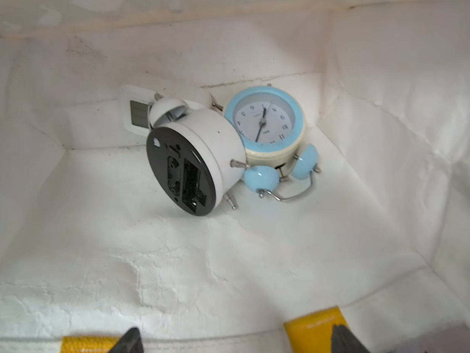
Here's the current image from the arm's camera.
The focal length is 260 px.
Measured from the gripper's fingertips, which is farther: the small white digital clock located at column 135, row 114 or the white twin-bell alarm clock located at column 200, row 150? the small white digital clock
In this gripper-camera shot, is the blue twin-bell alarm clock located at column 263, row 123 positioned more than 100 millimetres from the fingertips, measured point to point? yes
